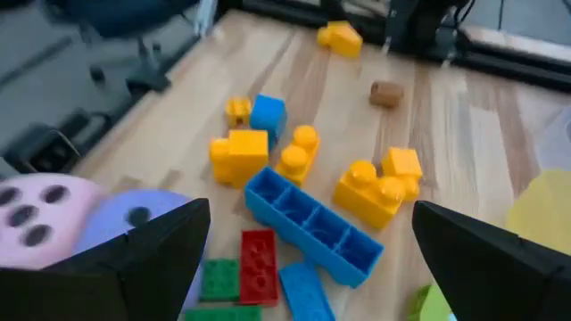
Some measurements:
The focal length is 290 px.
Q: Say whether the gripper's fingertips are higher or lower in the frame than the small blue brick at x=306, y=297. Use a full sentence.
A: In the frame, the gripper's fingertips appear higher than the small blue brick at x=306, y=297.
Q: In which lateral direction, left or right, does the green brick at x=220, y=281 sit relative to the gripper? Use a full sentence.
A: To line up with the green brick at x=220, y=281, the gripper must shift left.
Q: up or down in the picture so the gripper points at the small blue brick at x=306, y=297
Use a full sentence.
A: In the camera picture, the vertical way to aim at the small blue brick at x=306, y=297 is down.
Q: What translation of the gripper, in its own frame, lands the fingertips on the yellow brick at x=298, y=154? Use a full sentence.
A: The hand-frame displacement from the fingertips to the yellow brick at x=298, y=154 is 0.2 cm to the right, 4.2 cm down and 18.4 cm forward.
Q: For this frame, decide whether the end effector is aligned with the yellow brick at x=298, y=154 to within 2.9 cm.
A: no
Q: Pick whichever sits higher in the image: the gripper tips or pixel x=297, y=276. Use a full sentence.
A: The gripper tips are higher in the image.
